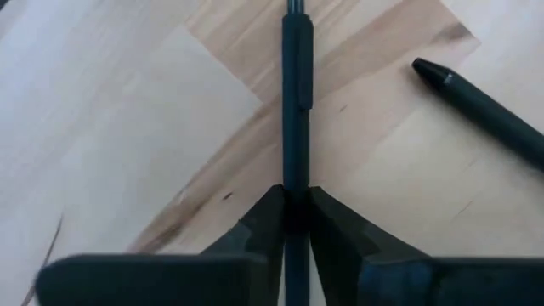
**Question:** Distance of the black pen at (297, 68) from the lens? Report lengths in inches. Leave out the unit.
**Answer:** 3.8

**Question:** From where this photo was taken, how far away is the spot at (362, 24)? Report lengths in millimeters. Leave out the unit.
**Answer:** 98

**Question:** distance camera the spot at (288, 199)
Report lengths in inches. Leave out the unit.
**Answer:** 3.8

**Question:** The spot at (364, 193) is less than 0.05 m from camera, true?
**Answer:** no

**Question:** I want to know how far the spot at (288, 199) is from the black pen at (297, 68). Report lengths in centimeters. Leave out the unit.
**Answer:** 4.6

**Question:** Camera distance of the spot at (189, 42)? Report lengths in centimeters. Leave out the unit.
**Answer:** 10.1

